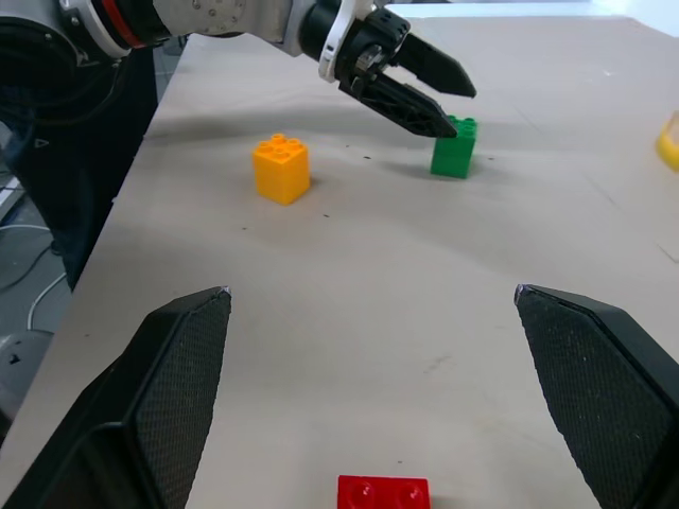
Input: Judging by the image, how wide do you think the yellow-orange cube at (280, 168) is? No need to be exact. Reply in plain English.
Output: The estimated width of the yellow-orange cube at (280, 168) is 0.04m.
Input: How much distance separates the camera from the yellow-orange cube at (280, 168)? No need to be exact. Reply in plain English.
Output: In camera coordinates, the yellow-orange cube at (280, 168) has a depth of 0.29m.
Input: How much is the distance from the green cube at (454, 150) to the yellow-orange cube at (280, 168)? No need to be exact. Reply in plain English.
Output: The yellow-orange cube at (280, 168) lies at a distance from the green cube at (454, 150) of about 0.14m.
